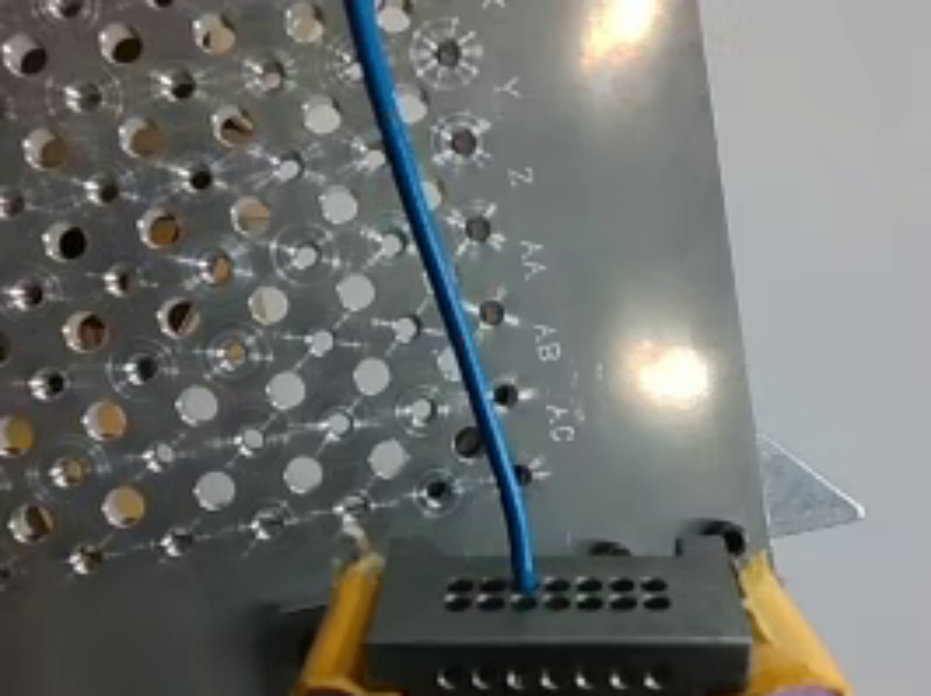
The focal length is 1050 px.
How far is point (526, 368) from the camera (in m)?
0.254
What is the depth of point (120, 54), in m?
0.231
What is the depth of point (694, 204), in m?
0.258
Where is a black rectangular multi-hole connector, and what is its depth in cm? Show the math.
Position in the image: (624, 634)
Endpoints: (372, 631), (747, 631)
Span in pixels = 747 - 372 = 375 px
Physical span: about 4.2 cm
Distance = focal length * physical span / span in pixels = 1050 * 4.2 / 375 = 11.8 cm
